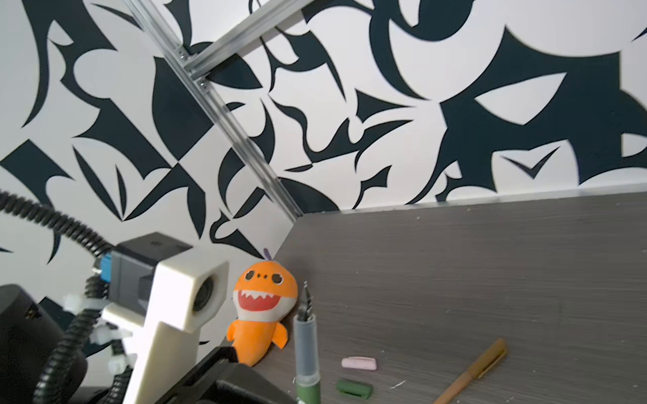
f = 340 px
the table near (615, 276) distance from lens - 39 cm
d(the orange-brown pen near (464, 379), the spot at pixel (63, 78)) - 78 cm
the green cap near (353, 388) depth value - 46 cm
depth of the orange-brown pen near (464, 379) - 39 cm
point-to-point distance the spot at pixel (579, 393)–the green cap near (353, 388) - 27 cm
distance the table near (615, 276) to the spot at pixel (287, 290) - 50 cm
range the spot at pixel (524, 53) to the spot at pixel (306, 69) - 36 cm
